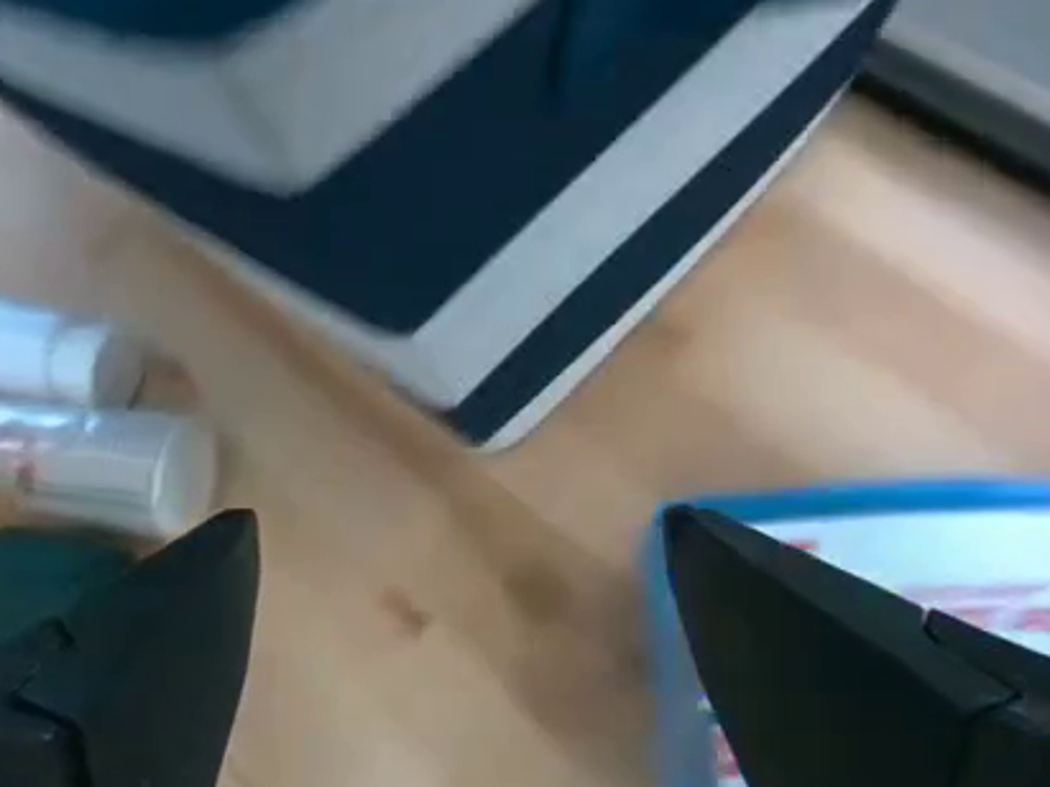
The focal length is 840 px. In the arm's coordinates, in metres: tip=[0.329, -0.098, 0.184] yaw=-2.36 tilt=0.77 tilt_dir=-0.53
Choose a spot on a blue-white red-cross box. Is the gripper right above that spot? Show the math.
Blue-white red-cross box: at (1025, 565)
Going straight down, the gripper lands at: (571, 668)
Offset right in the image ≈ 0.130 m
Offset up in the image ≈ 0.023 m
Image right, in the arm's axes = (cos(yaw), sin(yaw)) = (cos(-2.36), sin(-2.36)) = (-0.710, -0.704)
Image up, in the arm's axes = (-sin(yaw), cos(yaw)) = (0.704, -0.710)
Move = offset right × image right + offset up × image up = 0.130 × (-0.710, -0.704) + 0.023 × (0.704, -0.710) = (-0.076, -0.108) m
Goal = tip + move = (0.329, -0.098) + (-0.076, -0.108) = (0.253, -0.206) m
Length of the move = √((-0.076)² + (-0.108)²) = 0.132 m
Lined up (within 0.02 m)? 0.132 ≥ 0.02, so no
